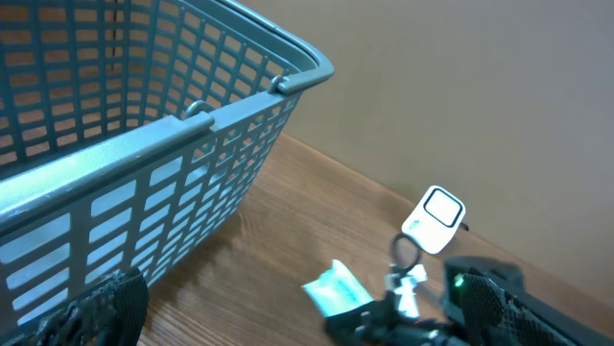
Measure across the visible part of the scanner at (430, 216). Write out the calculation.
Actual size ≈ 8.7 cm
Edge pixels: (417, 207), (454, 234)
Size in the image = sqrt((454 - 417)^2 + (234 - 207)^2) = 46 px
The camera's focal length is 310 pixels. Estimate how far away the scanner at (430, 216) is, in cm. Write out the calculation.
Distance = focal length * actual size / size in the image = 310 * 8.7 / 46 = 58.6 cm
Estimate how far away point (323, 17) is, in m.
0.617
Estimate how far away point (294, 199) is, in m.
0.594
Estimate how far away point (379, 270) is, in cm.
53.8
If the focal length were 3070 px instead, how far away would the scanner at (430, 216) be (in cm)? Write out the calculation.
Distance = focal length * actual size / size in the image = 3070 * 8.7 / 46 = 580.6 cm
